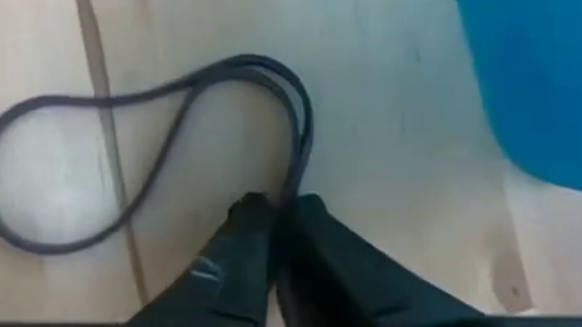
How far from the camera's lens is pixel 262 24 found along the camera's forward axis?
10.5cm

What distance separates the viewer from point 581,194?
0.12 m

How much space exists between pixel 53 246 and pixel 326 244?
0.06 m

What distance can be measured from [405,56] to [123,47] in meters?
0.06

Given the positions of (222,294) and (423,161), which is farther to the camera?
(423,161)

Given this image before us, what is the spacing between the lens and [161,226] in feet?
0.33

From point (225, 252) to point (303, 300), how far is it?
2.1 cm

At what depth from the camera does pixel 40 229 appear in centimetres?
9.5

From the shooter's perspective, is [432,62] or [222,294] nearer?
[222,294]

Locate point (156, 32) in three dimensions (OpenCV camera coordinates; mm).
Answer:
(-28, -27, 100)

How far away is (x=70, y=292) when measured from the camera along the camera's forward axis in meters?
0.10

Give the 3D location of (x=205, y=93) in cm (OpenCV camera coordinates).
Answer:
(-1.8, -1.5, 10.2)

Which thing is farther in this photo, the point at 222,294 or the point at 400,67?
the point at 400,67

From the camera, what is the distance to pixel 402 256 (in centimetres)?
11.2

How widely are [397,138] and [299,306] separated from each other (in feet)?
0.14

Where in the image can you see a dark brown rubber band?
(120, 164)

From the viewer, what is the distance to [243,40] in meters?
0.10

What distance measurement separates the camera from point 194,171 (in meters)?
0.10
